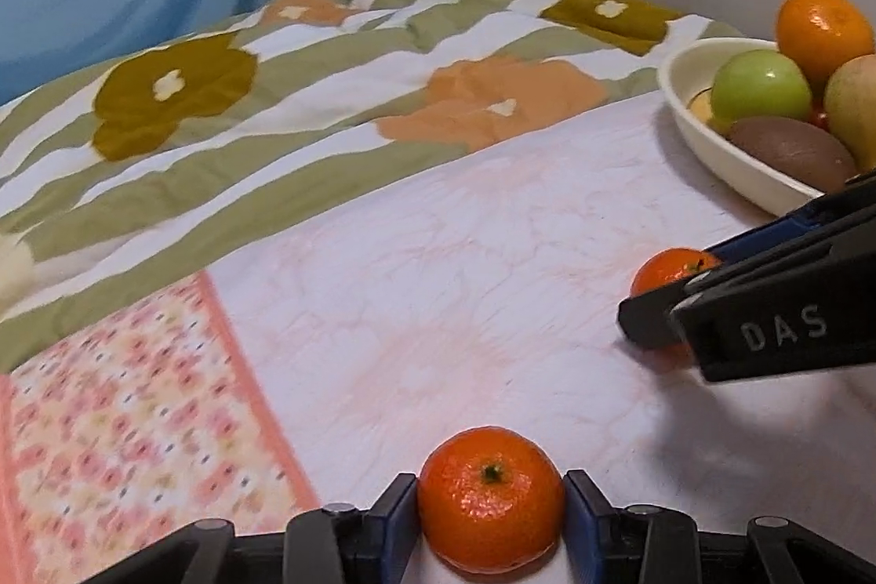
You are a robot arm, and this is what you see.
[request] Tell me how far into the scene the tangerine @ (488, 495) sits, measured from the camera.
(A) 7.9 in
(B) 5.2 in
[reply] (B)
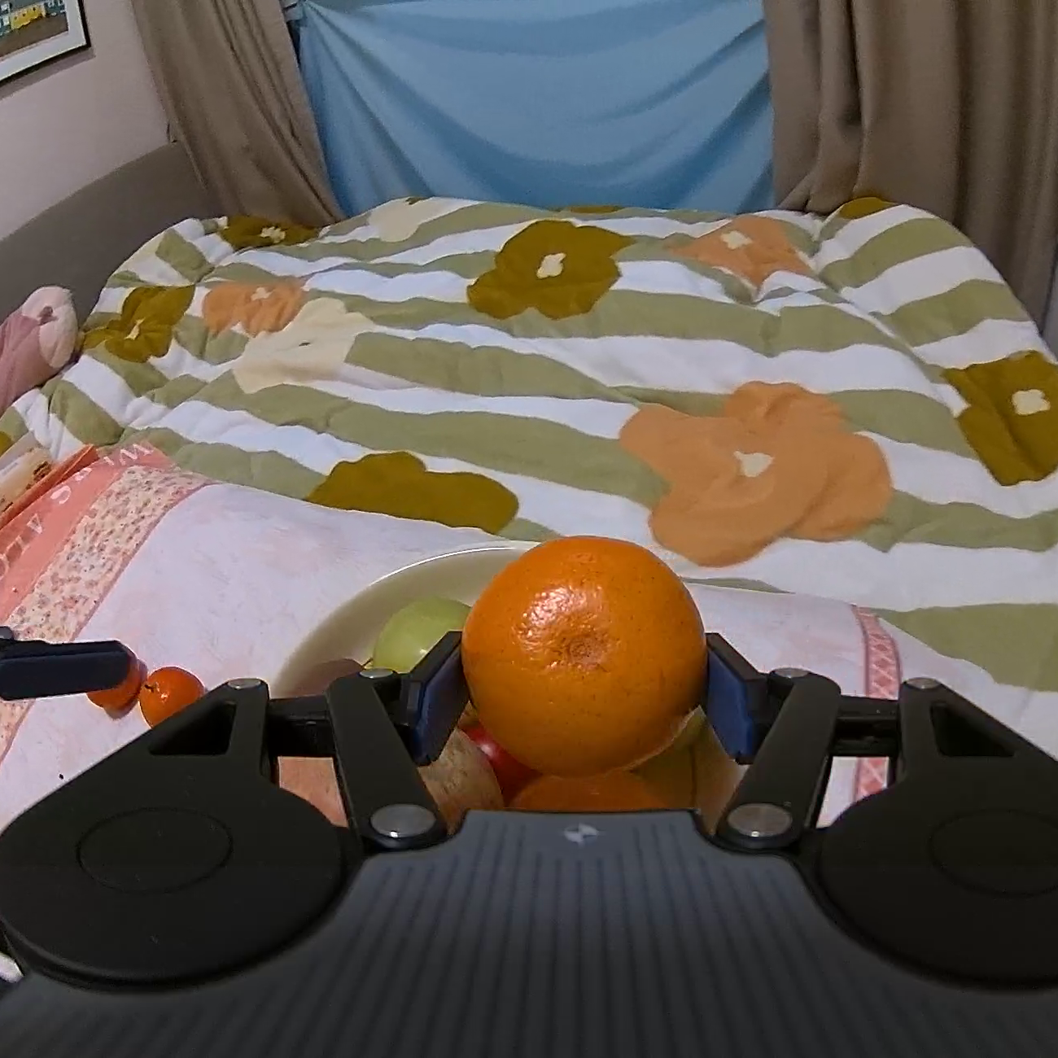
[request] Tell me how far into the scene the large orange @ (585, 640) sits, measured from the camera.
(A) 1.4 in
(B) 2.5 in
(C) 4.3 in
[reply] (C)
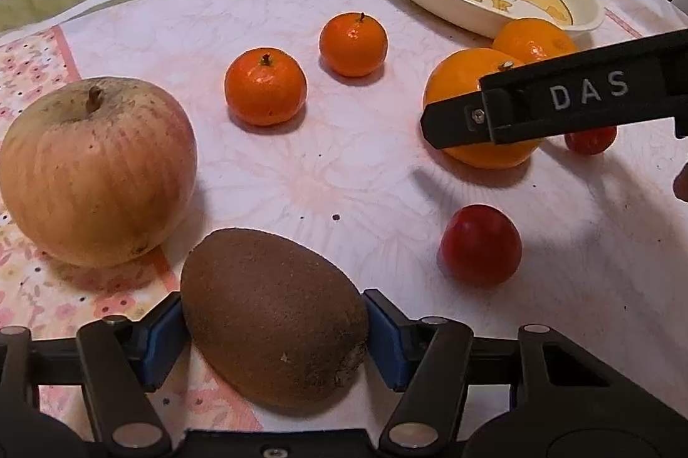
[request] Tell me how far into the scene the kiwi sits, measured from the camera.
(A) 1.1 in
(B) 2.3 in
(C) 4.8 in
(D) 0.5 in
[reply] (C)
